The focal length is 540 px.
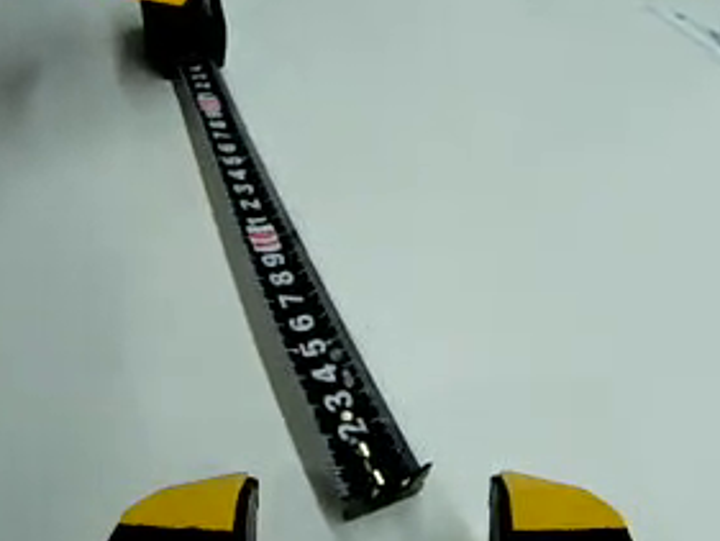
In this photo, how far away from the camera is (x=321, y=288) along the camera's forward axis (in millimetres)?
185

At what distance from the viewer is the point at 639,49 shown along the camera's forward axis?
32.0 centimetres

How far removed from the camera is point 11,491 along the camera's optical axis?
0.136 m

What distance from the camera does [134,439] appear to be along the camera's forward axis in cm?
15.3

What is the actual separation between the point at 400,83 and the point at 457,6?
4.91 inches

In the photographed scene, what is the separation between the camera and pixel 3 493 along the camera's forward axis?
5.33 inches

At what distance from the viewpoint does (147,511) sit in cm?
9.3

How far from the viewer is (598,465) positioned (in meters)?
0.150

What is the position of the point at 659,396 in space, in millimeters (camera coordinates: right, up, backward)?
(102, -46, -163)

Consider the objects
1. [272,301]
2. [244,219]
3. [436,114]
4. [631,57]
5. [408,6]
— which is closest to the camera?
[272,301]

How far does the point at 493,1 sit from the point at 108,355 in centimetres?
35.5

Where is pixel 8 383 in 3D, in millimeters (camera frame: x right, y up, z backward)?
(-122, -43, -159)

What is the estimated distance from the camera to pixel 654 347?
17.4 centimetres

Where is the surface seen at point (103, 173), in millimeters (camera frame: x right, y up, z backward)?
(-120, 43, -231)

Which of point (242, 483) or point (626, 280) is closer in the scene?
point (242, 483)

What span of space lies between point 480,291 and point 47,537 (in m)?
0.167

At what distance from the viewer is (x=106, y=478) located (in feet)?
0.472

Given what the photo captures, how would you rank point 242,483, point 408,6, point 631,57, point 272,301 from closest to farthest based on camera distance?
point 242,483
point 272,301
point 631,57
point 408,6

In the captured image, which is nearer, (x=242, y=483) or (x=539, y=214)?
(x=242, y=483)

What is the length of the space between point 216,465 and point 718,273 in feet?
0.672

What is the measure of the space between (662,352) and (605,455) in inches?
1.87

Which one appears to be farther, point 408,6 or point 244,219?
point 408,6

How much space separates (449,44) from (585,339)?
0.217 m
